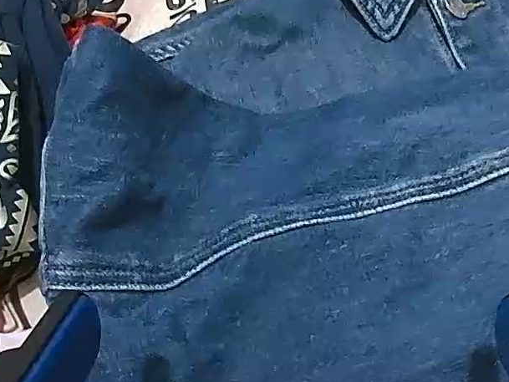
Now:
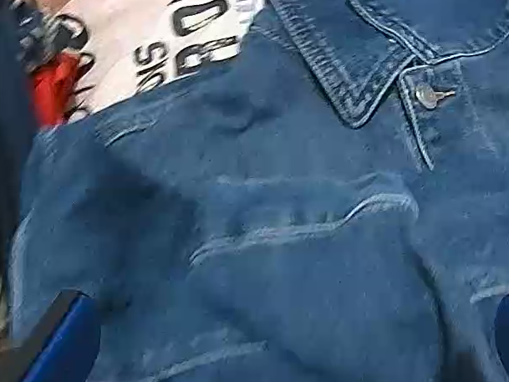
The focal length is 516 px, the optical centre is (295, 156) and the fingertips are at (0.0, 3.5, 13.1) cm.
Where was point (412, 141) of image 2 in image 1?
[445, 50]
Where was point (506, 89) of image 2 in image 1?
out of view
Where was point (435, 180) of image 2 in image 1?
[470, 83]
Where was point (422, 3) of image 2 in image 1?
out of view
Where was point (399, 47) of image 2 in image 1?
out of view
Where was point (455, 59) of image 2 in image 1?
out of view
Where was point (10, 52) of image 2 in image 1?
[44, 2]
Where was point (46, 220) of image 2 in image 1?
[74, 118]
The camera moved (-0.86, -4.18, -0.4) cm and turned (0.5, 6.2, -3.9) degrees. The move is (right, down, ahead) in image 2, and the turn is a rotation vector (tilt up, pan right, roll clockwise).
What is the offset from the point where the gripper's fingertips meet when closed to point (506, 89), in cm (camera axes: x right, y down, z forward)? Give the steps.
In image 1: out of view, so can't triangulate
Estimated depth: about 28.7 cm
Right of the camera: about 12.6 cm
Down from the camera: about -4.0 cm
From the fingertips = (right, down, depth) - fingertips = (12.6, -4.0, 28.7) - (0.0, 3.5, 13.1) = (12.6, -7.5, 15.6) cm
Between the fingers? no
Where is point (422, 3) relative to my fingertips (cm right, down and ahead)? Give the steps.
In image 1: out of view, so can't triangulate
Estimated depth: about 31.9 cm
Right of the camera: about 8.3 cm
Down from the camera: about -10.0 cm
From the fingertips = (right, down, depth) - fingertips = (8.3, -10.0, 31.9) - (0.0, 3.5, 13.1) = (8.3, -13.5, 18.8) cm
Between the fingers? no
